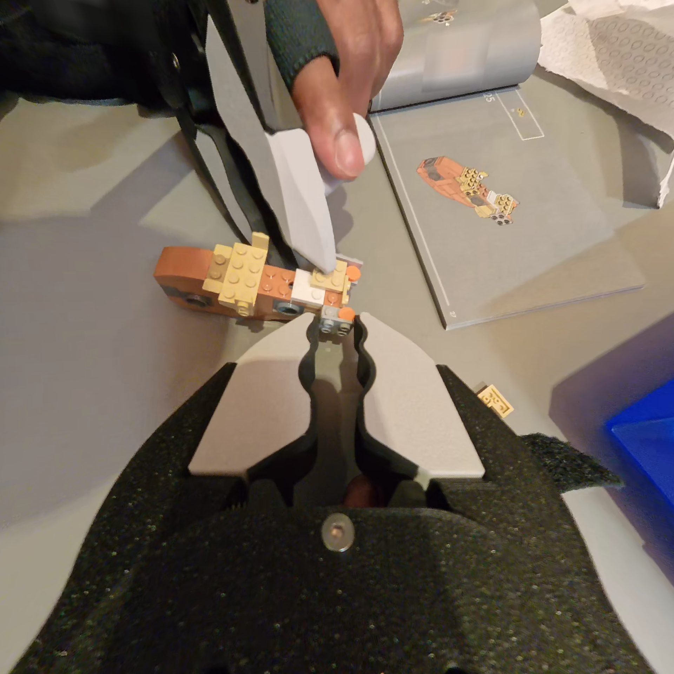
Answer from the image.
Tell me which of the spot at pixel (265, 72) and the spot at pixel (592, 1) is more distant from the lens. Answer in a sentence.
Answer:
Comparing how far the spot at pixel (265, 72) and the spot at pixel (592, 1) are from the camera, the farther is the spot at pixel (592, 1).
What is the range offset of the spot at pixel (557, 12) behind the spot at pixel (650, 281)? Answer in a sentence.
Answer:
In this image, the spot at pixel (557, 12) is behind the spot at pixel (650, 281) by roughly 7.6 centimetres.
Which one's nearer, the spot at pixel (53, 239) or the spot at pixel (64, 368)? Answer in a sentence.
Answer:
Of the spot at pixel (53, 239) and the spot at pixel (64, 368), the one in front from the camera's view is the spot at pixel (64, 368).
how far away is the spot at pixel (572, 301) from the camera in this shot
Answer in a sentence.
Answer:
In camera coordinates, the spot at pixel (572, 301) has a depth of 16.9 centimetres.
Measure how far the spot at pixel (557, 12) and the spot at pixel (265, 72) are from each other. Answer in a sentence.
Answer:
The spot at pixel (557, 12) and the spot at pixel (265, 72) are 33.4 centimetres apart.
